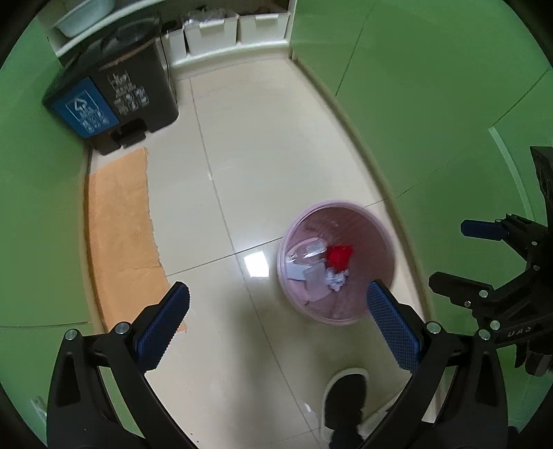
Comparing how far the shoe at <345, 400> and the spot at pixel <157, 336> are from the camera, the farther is the shoe at <345, 400>.
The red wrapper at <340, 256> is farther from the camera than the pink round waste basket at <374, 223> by 0.105 meters.
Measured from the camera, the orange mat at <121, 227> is 0.512 meters away.
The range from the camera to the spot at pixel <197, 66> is 0.668 meters.
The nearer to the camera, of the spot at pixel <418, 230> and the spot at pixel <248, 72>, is the spot at pixel <418, 230>.
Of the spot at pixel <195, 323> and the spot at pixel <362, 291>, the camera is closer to the spot at pixel <362, 291>.
